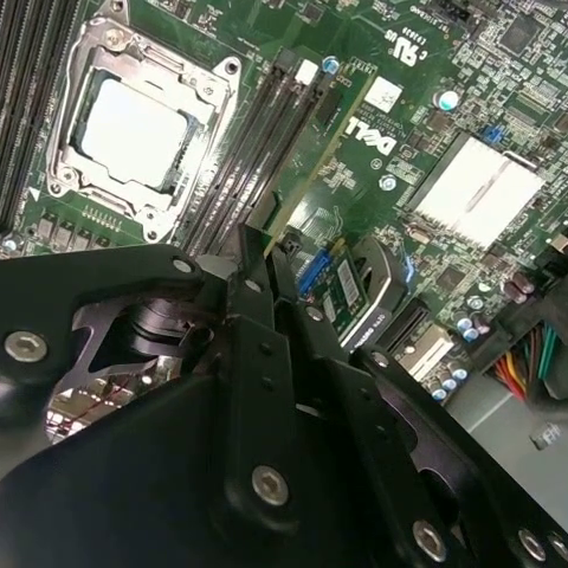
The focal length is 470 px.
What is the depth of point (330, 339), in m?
0.120
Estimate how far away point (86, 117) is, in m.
0.223
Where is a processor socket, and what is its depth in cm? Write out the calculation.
Position in the image: (143, 115)
Opposite edges: (95, 200), (168, 48)
Span in the image = √((168 − 95)² + (200 − 48)²) = 169 px
Physical span ≈ 8.2 cm
Depth = focal length × physical span / span in the image = 470 × 8.2 / 169 = 22.8 cm
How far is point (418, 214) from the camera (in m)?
0.237
